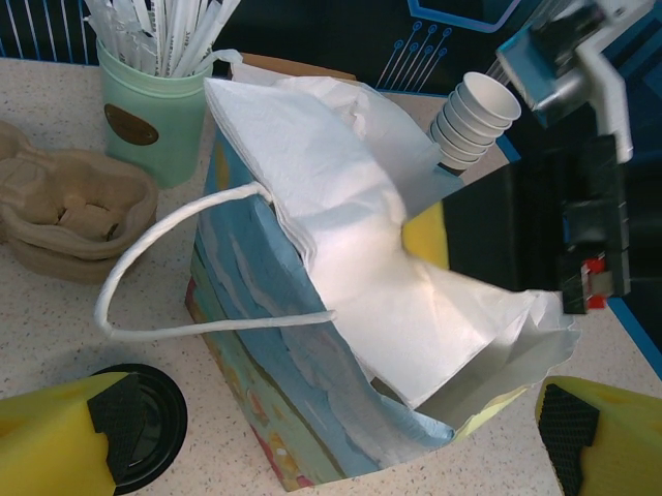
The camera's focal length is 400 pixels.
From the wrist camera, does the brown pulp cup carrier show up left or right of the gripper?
left
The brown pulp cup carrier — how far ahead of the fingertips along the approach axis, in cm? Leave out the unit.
28.1
